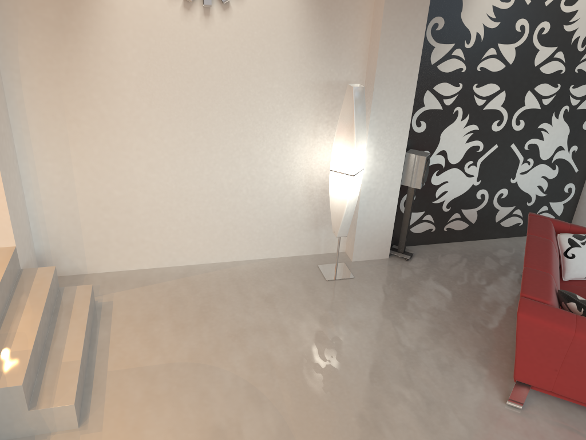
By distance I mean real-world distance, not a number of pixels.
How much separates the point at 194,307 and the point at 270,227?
1106 mm

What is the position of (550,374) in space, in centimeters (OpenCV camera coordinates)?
(171, 103, 338)

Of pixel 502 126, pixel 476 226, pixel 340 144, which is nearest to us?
pixel 340 144

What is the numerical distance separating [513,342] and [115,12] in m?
4.01

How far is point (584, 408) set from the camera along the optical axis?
3.49 m

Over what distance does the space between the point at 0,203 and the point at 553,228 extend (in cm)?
444

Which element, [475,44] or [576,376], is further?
[475,44]

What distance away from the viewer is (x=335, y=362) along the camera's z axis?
376 cm

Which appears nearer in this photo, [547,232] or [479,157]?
[547,232]

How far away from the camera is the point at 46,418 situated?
3.01 metres

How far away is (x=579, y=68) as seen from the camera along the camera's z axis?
5019 mm

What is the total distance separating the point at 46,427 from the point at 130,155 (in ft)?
7.09

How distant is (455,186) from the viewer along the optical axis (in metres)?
5.26

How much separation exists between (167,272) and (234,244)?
0.68m

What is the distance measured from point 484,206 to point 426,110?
54.7 inches

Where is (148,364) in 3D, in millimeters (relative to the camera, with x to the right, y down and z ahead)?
(-1036, 1032, 3639)

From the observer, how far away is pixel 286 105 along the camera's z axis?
4.42 m

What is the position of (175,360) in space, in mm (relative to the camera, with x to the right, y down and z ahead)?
(-850, 1020, 3686)

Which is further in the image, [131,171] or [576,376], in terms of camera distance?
[131,171]

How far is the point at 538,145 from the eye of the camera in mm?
5307

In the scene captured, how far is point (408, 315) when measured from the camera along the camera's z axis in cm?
433

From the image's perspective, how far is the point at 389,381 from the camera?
3.61 metres

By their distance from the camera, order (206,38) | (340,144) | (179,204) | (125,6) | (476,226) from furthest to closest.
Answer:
1. (476,226)
2. (179,204)
3. (340,144)
4. (206,38)
5. (125,6)
